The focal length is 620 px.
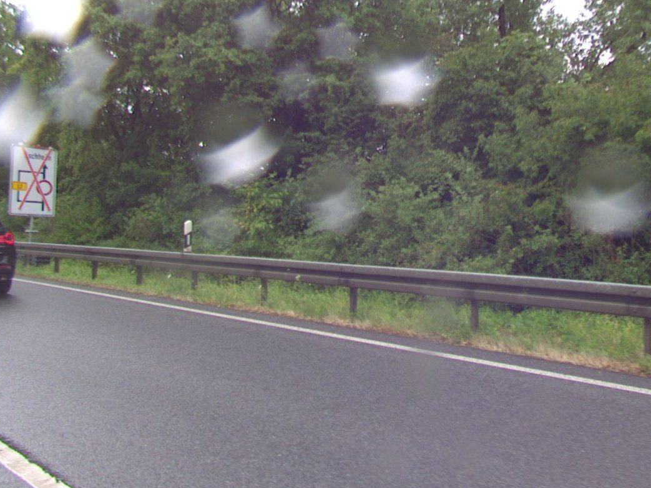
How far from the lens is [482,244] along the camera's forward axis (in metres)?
9.80

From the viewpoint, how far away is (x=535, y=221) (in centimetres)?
766

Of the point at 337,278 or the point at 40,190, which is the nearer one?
the point at 337,278

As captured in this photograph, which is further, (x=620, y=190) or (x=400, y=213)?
(x=400, y=213)

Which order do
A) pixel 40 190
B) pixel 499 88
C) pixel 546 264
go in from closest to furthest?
pixel 546 264, pixel 499 88, pixel 40 190

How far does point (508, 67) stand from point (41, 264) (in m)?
8.68

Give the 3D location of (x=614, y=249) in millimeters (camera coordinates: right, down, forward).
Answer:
(3797, 71, 7890)

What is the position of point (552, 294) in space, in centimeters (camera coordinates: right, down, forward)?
(242, 53, 647)

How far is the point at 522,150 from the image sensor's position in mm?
9268

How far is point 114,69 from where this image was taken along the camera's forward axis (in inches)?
739

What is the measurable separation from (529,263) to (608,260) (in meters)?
1.09

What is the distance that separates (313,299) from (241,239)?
175 inches

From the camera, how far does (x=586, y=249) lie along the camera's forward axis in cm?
854

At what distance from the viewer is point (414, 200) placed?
11.5 m

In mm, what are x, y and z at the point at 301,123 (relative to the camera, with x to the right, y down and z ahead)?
(-685, -3471, 18364)

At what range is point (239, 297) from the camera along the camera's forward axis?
10.9 metres

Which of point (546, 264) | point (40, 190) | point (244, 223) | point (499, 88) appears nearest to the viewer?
point (546, 264)

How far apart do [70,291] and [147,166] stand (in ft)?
30.6

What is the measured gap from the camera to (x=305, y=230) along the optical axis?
14.4 metres

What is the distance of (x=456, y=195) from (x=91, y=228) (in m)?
13.8

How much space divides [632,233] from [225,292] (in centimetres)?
760

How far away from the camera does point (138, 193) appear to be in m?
20.4
